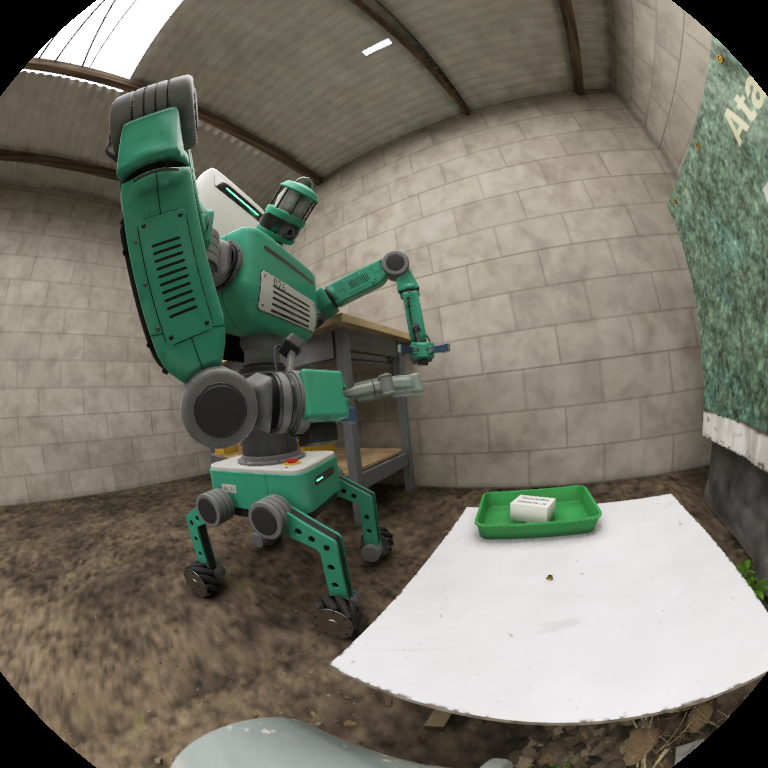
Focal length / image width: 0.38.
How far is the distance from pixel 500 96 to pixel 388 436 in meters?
2.467

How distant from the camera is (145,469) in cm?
168.5

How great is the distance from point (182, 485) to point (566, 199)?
317.3 cm

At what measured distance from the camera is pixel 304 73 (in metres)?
0.949

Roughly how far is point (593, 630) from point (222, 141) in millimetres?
2761

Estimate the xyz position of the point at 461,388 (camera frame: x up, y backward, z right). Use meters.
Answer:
(-0.024, -1.475, 0.405)

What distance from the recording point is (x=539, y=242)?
1225 millimetres

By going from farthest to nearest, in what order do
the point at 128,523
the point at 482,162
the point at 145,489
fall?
the point at 145,489 → the point at 482,162 → the point at 128,523

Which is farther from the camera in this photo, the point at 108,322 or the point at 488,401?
the point at 108,322

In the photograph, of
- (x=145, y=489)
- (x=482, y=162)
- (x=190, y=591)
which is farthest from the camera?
(x=145, y=489)

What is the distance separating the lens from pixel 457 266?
1467 mm

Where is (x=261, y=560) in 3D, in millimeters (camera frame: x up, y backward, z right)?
(-628, -832, -436)

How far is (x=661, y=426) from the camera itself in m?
0.921

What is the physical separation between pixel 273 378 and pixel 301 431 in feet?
0.200

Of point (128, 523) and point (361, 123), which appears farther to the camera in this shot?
point (361, 123)

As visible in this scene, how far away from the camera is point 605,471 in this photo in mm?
1075

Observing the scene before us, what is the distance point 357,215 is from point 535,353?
4.933 feet

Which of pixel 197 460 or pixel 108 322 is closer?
pixel 108 322

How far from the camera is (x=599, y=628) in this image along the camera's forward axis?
8.03 inches

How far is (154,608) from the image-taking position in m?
0.447

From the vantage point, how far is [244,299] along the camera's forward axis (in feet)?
1.875

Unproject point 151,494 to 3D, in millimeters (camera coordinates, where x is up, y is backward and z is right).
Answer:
(-780, -1471, -1641)

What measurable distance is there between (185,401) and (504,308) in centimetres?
144.1
